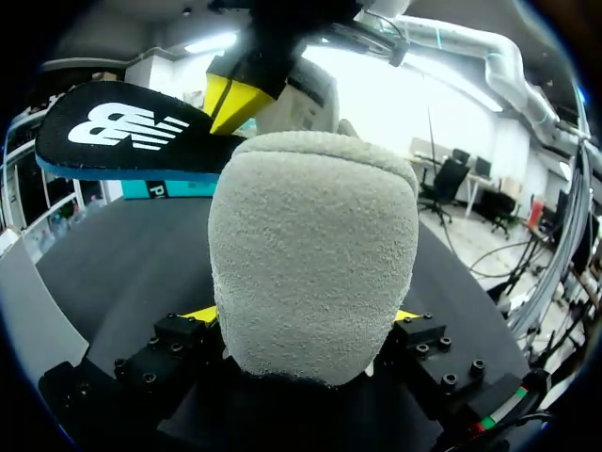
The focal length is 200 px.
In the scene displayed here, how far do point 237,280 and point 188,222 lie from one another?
0.803 feet

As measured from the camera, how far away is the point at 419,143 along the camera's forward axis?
278.7 cm

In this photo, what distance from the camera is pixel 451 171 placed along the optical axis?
186.9 centimetres

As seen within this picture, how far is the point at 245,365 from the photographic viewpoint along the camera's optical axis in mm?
63

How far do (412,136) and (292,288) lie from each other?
12.084ft

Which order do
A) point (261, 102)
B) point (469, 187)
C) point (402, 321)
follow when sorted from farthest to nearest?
point (469, 187)
point (261, 102)
point (402, 321)

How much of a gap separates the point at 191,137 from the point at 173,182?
29.9 centimetres

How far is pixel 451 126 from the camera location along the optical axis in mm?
2537

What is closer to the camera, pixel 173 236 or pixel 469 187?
pixel 173 236

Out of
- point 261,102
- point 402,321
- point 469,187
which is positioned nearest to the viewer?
point 402,321

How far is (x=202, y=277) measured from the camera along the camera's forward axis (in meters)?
0.162

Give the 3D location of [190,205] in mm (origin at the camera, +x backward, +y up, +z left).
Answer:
(-305, 44, 192)

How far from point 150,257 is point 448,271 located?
0.347 metres

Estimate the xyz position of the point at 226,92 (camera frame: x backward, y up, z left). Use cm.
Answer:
(-8.7, 7.9, 4.3)

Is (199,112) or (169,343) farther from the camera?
(199,112)

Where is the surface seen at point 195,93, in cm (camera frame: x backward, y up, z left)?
(-248.1, 239.5, 184.9)

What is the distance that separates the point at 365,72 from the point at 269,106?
3407mm

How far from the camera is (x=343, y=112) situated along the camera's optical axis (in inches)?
103.54

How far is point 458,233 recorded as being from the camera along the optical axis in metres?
2.091

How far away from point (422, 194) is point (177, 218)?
3117 millimetres

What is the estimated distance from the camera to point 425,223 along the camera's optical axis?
7.237ft

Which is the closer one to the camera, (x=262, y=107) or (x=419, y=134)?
(x=262, y=107)

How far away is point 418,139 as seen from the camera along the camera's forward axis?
2758 millimetres
